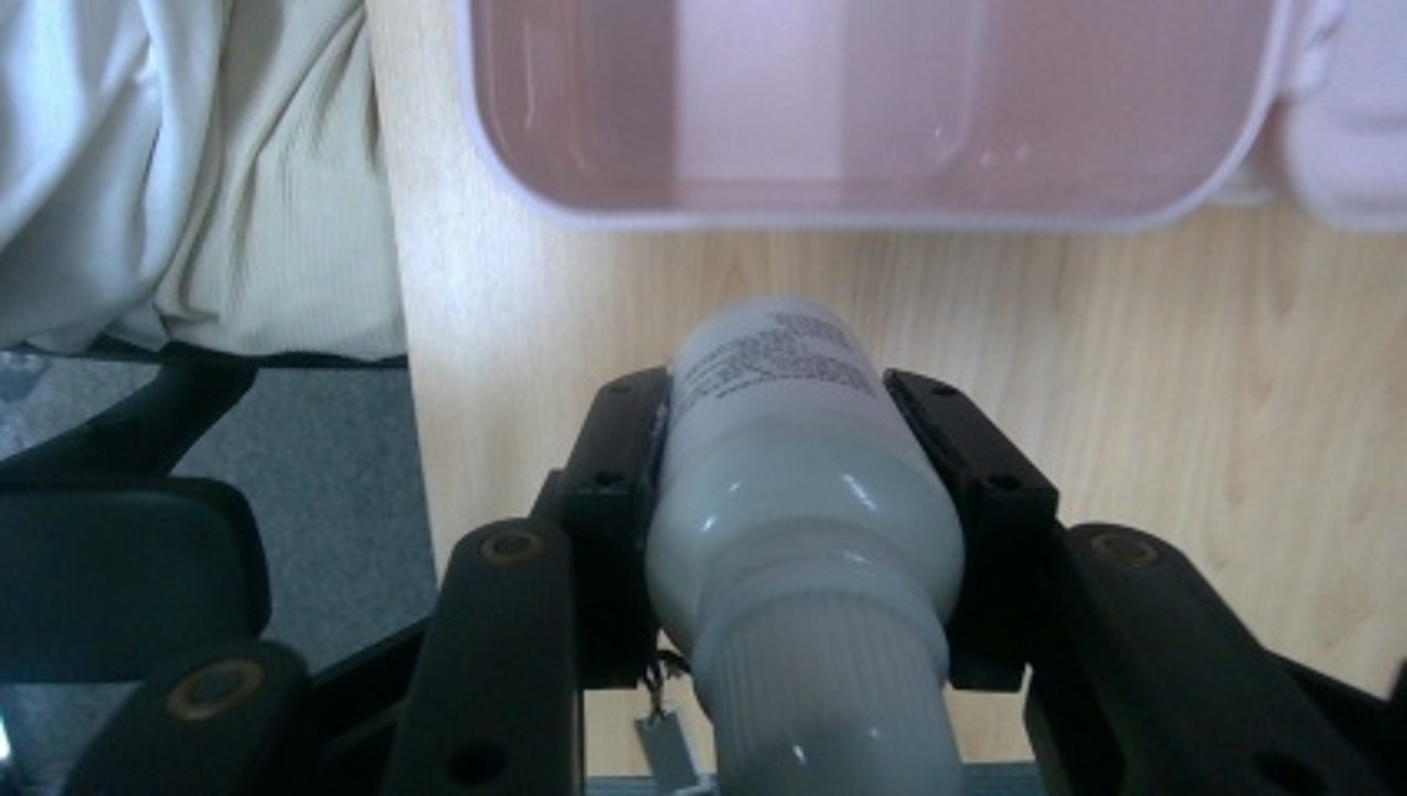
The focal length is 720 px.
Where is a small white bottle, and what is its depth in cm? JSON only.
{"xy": [804, 555], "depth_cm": 6.6}
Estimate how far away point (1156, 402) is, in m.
0.298
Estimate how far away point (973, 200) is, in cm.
26.2
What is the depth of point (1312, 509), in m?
0.318
